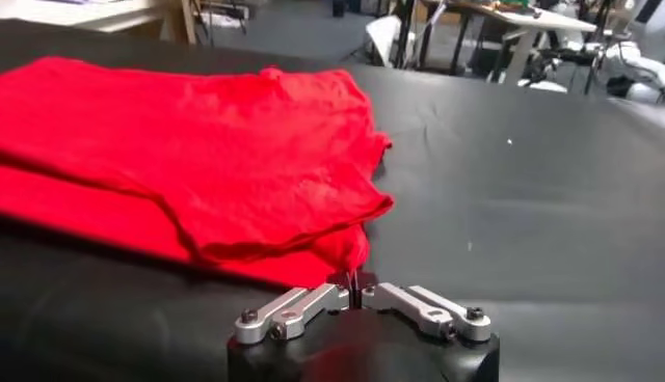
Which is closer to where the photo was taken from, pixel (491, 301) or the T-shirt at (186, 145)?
Pixel (491, 301).

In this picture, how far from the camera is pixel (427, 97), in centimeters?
Approximately 52.7 centimeters.

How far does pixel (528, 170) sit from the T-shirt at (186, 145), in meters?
Approximately 0.361 meters.

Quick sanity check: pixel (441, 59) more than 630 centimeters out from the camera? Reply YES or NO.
NO.

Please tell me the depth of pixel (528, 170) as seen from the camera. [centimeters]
Approximately 37.5 centimeters.

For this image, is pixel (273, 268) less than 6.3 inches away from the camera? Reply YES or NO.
NO.

